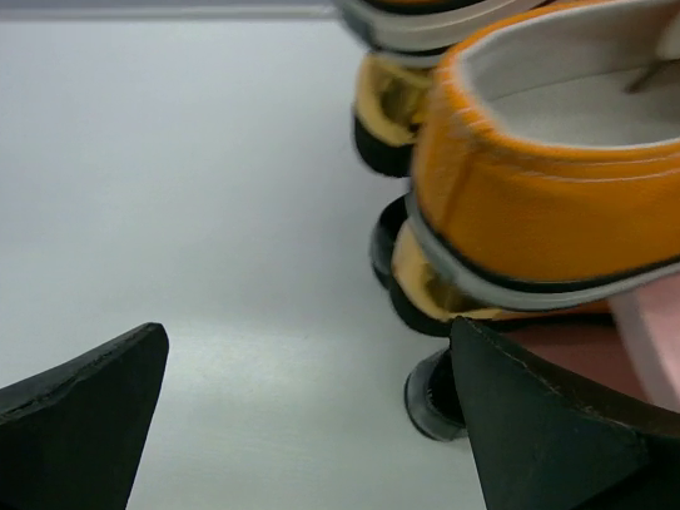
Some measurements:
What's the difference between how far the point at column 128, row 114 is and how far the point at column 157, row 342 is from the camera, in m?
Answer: 0.496 m
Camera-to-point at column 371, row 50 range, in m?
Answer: 0.178 m
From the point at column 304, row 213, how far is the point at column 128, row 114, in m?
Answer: 0.280 m
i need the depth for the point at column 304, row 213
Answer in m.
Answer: 0.561 m
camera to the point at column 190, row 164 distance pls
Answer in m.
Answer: 0.598 m
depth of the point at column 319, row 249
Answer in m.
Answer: 0.544 m
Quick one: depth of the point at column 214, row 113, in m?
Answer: 0.620 m
